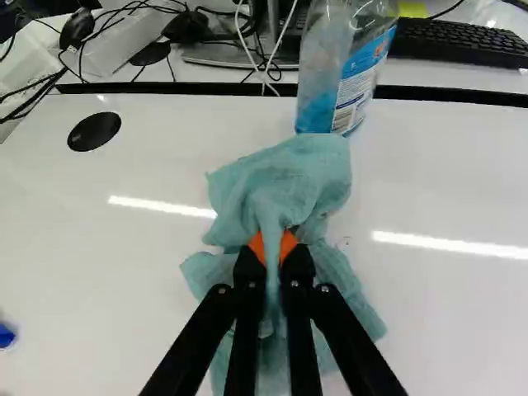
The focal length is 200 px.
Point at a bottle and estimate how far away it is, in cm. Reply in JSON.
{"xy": [349, 33], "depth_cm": 16.8}
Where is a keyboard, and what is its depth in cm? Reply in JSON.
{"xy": [421, 39], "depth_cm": 31.6}
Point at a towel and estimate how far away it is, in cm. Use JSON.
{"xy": [292, 183], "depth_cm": 15.9}
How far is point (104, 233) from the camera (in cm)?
23.4
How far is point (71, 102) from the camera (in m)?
0.359
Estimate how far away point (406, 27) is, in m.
0.333
